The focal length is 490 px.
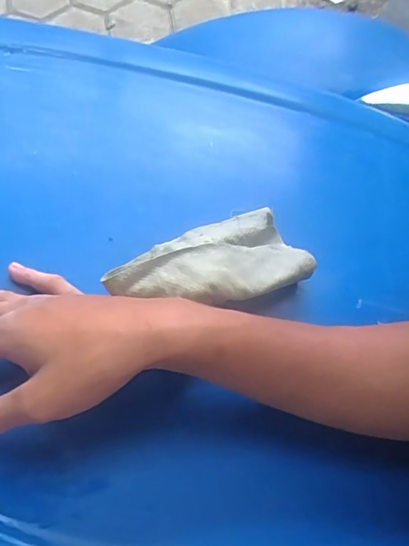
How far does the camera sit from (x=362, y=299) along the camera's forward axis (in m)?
0.402

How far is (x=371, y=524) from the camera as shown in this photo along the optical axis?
0.341 metres

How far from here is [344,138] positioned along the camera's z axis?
497 millimetres

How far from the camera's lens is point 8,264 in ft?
1.183

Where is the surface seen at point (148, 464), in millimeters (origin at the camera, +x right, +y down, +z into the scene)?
(-36, 125, 323)

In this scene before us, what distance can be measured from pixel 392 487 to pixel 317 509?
0.062 m

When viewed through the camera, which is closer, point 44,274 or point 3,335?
point 3,335

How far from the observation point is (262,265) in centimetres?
36.1

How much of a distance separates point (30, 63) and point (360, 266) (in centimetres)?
35.4

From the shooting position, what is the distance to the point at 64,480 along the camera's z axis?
1.027 ft

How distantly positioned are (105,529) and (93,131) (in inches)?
12.16

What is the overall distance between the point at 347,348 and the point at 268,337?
5.8 cm

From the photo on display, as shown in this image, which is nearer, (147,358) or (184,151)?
(147,358)

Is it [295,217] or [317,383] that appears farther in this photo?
[295,217]

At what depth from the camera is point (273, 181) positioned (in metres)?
0.447

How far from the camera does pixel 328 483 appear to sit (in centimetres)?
34.1

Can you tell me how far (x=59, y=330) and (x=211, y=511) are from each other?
0.509 ft

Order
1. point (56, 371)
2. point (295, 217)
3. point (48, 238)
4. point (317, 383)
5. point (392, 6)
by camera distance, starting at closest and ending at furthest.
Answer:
point (56, 371) < point (317, 383) < point (48, 238) < point (295, 217) < point (392, 6)

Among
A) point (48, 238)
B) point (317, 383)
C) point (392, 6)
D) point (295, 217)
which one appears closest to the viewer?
point (317, 383)

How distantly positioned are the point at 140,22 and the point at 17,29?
3.641 feet

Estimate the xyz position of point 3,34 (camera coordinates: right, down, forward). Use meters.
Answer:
(-0.196, -0.233, 0.475)

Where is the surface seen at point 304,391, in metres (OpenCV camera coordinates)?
(0.062, 0.073, 0.302)

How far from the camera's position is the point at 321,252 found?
1.385 ft
